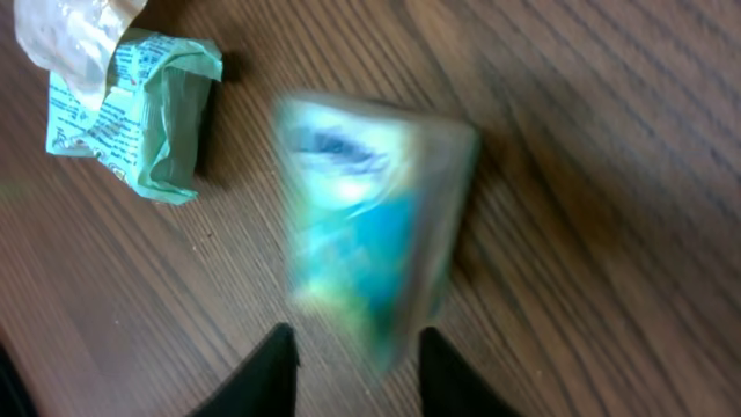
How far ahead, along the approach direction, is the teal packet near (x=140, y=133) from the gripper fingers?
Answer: 0.070 m
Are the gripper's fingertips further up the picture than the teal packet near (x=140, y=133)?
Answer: no
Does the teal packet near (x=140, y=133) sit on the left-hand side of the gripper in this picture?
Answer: yes
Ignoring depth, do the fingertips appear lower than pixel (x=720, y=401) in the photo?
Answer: no
